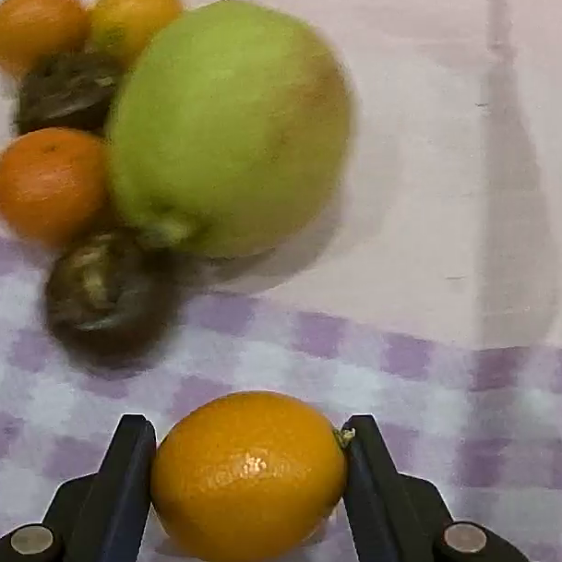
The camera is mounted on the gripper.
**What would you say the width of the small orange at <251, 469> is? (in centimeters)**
3.7 cm.

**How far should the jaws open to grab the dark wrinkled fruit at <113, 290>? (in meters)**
0.034 m.

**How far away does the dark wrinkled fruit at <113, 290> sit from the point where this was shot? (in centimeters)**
13.9 cm.

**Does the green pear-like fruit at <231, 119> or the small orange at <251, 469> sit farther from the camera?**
The green pear-like fruit.

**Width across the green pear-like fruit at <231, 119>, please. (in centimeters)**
6.0 cm.

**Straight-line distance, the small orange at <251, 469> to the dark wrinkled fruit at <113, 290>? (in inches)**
2.5 in.

